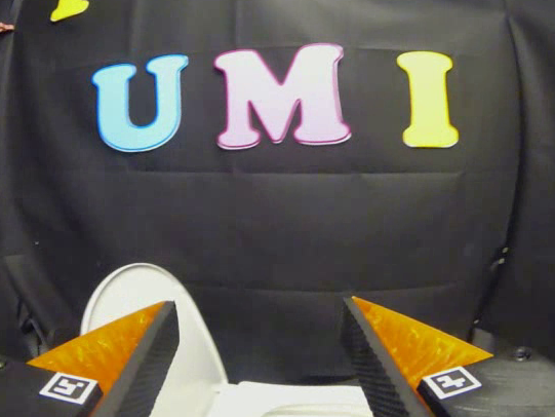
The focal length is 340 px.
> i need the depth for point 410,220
88.6 centimeters
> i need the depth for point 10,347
99.4 centimeters
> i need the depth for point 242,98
88.2 centimeters
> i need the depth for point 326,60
84.3 centimeters
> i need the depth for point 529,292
77.2 centimeters
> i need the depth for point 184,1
85.2 centimeters
